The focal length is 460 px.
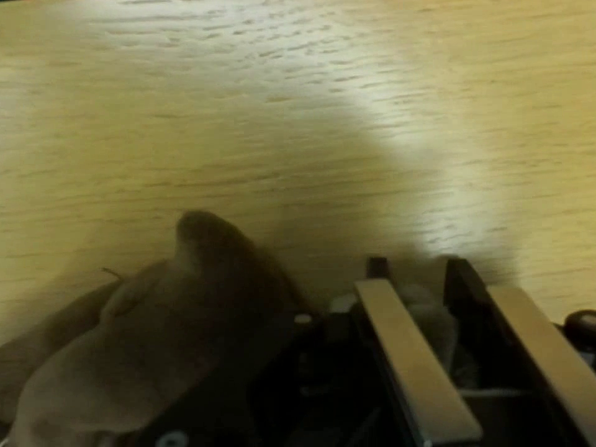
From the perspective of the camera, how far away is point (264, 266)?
15.1 centimetres

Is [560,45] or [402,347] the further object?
[560,45]

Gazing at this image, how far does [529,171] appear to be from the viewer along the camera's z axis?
0.517 feet

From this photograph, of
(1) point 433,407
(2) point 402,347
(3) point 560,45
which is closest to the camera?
(1) point 433,407

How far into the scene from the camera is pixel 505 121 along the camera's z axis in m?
0.155

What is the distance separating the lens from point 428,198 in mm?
158

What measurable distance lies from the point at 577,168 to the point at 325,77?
96 millimetres

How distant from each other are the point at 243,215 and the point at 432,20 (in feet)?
0.302

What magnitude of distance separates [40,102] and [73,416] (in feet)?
0.330

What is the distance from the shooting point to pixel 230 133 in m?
0.158

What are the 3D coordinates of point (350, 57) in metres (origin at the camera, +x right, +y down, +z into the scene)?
(0.018, -0.056, 0.153)

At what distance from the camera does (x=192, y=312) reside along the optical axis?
0.454 feet

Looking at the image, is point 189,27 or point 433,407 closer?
point 433,407

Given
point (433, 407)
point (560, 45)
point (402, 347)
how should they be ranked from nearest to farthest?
point (433, 407)
point (402, 347)
point (560, 45)

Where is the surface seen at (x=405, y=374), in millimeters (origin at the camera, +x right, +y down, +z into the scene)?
(22, 30, 89)

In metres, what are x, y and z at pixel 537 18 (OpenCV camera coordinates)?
(0.081, -0.069, 0.148)

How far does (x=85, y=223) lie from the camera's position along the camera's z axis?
0.164 meters

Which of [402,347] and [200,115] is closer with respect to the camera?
[402,347]

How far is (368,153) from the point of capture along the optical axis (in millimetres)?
156

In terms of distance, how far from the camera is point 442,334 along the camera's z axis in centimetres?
13.7

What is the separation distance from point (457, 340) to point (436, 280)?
1.21 inches

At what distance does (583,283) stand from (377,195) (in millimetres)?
84

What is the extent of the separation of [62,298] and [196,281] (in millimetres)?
60
